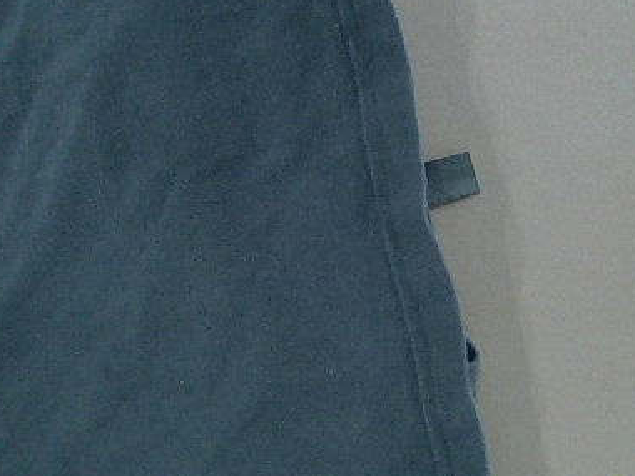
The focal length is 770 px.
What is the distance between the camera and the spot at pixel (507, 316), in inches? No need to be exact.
12 inches, roughly.
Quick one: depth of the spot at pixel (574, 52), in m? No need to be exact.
Roughly 0.28 metres.
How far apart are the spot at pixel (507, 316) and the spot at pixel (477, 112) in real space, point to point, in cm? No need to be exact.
Somewhere around 8 centimetres.
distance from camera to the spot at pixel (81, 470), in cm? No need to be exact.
It's about 35 centimetres away.
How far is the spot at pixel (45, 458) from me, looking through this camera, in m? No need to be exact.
The depth is 0.36 metres.
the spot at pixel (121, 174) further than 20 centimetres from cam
yes
